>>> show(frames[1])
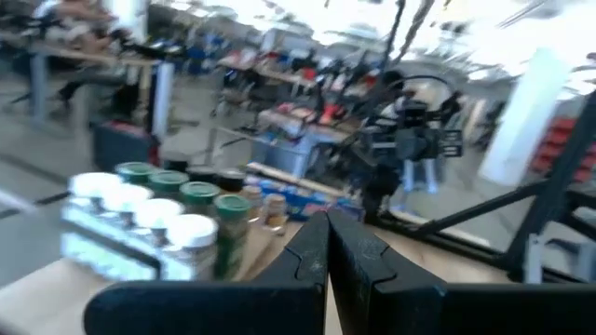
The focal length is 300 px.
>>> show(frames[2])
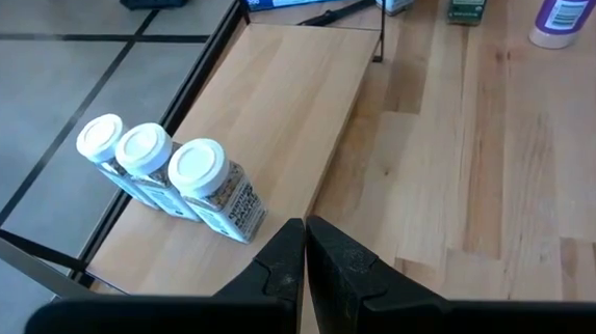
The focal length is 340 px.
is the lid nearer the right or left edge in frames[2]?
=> Left
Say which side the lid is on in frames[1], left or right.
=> Left
